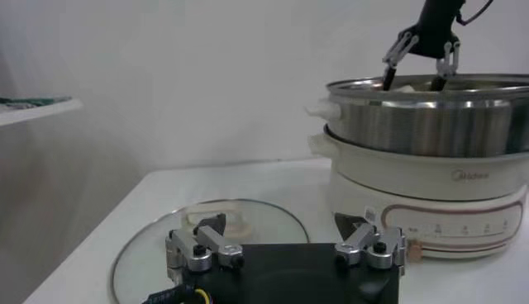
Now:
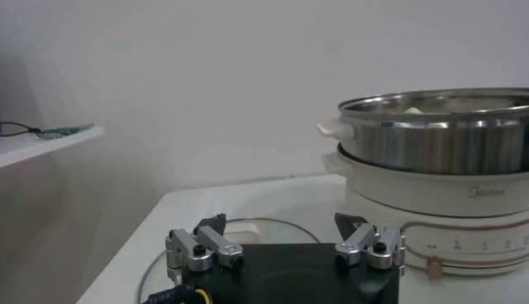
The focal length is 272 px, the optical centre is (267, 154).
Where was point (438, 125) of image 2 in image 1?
[426, 104]
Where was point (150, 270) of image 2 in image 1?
[125, 250]
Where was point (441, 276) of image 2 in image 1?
[421, 259]
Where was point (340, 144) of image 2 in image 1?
[326, 125]
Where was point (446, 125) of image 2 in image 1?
[434, 105]
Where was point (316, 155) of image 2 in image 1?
[304, 139]
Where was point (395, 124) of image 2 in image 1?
[383, 103]
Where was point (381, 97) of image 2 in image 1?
[371, 80]
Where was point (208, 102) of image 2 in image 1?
[194, 80]
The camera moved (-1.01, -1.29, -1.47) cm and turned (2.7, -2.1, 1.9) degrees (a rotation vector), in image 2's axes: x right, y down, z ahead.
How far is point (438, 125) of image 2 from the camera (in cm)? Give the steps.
In image 1: (426, 104)
Lens distortion: small
Corrected for the turn = (426, 104) rotated by (-2.7, 2.1, -1.9) degrees = (437, 111)
Disparity in y = 111 - 125 = -14 px
Pixels from centre = 111 - 154 = -43 px
Depth = (focal length * move down - pixels from centre * move ahead) / disparity = (272 * (-1.29) - (-43) * (-1.47)) / (-14) = (-350.88 - 63.21) / (-14) = -414.09 / (-14) = 29.6 cm
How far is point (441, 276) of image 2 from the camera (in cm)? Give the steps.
In image 1: (421, 259)
Lens distortion: small
Corrected for the turn = (421, 259) rotated by (-2.7, 2.1, -1.9) degrees = (441, 271)
Disparity in y = 271 - 276 = -5 px, too small to triangulate
Depth ~ 35.8 cm
